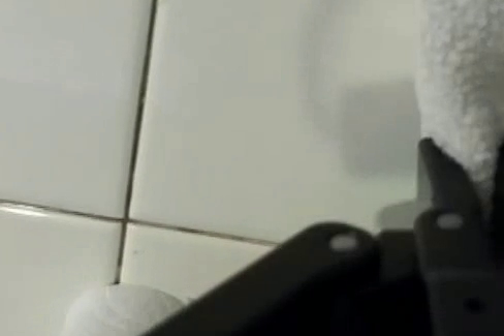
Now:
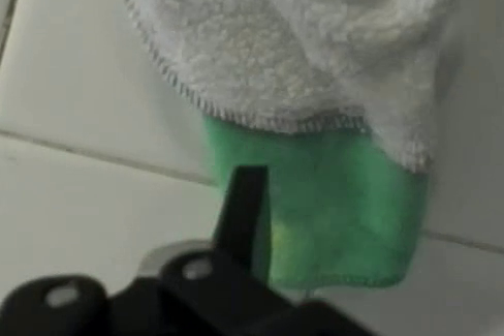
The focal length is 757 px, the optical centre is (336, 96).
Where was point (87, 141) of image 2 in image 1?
out of view
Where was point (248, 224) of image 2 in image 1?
on the gripper
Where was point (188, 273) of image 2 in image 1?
on the gripper
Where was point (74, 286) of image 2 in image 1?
on the gripper
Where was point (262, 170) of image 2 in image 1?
on the gripper
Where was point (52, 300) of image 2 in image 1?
on the gripper
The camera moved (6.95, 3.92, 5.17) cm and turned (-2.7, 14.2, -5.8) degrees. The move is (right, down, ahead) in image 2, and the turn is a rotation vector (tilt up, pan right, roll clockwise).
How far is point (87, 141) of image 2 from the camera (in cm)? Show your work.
Match in image 1: out of view, so can't triangulate
Depth by eye ≈ 21.2 cm
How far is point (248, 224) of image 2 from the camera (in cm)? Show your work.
Match in image 1: it moves with the camera, so can't triangulate
Depth by eye ≈ 13.1 cm
